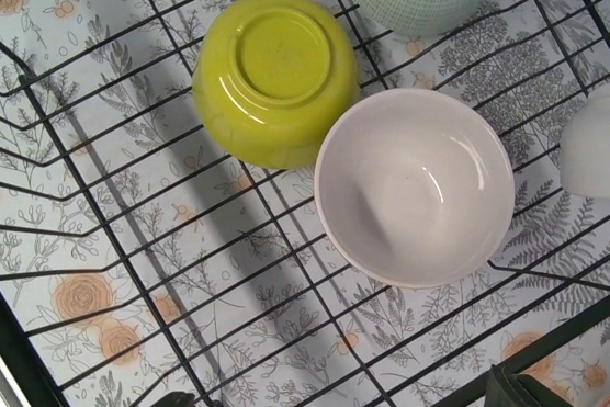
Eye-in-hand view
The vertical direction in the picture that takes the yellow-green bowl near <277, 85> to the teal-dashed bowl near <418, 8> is up.
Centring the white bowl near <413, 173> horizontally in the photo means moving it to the left.
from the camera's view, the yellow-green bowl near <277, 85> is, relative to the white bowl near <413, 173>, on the left.
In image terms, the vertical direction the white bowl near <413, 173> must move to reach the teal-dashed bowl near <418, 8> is up.
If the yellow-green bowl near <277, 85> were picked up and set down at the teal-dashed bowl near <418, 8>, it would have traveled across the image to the right.
